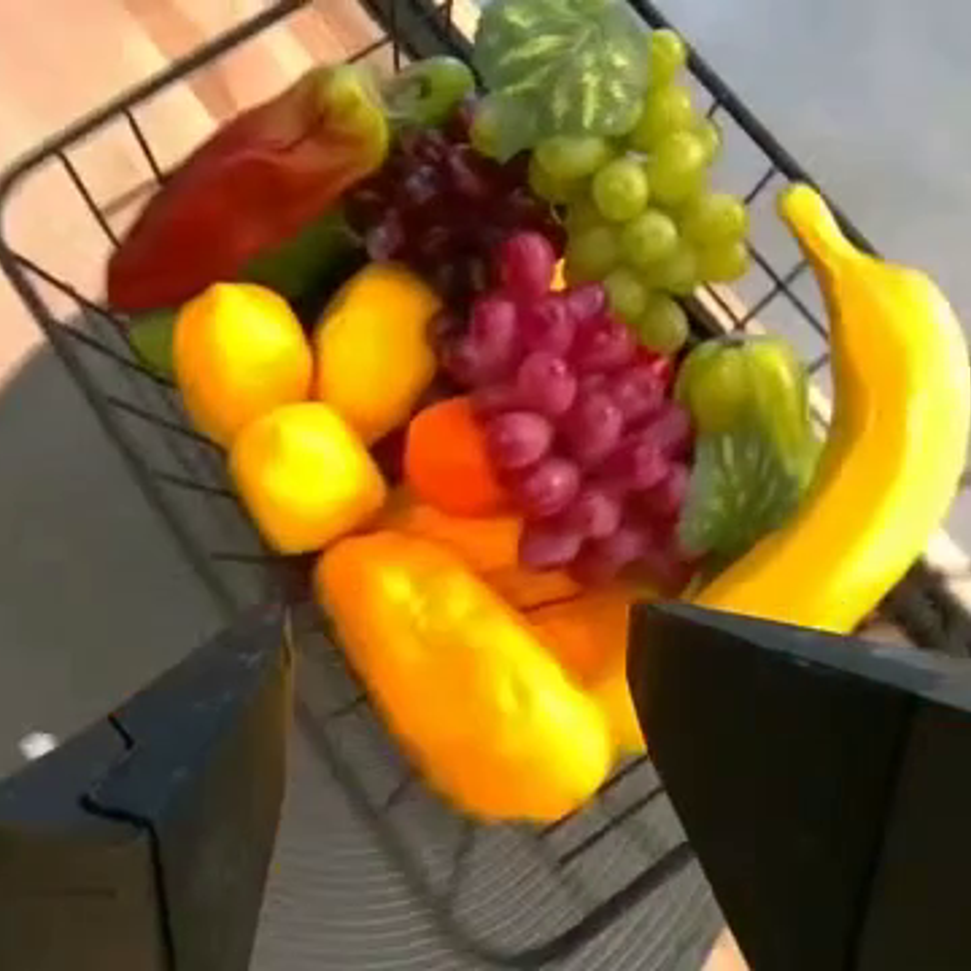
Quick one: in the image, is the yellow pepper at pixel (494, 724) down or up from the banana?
Down
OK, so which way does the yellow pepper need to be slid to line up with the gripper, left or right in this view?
Left
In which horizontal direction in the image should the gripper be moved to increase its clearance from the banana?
Left
